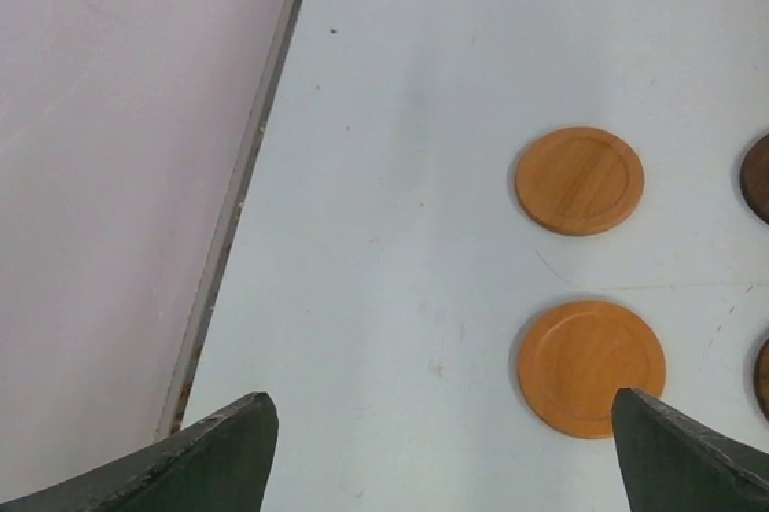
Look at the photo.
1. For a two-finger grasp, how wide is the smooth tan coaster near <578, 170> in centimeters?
A gripper closing on the smooth tan coaster near <578, 170> needs an opening of about 8.9 centimetres.
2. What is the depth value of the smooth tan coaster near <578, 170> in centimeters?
The picture puts the smooth tan coaster near <578, 170> at a depth of 42.2 centimetres.
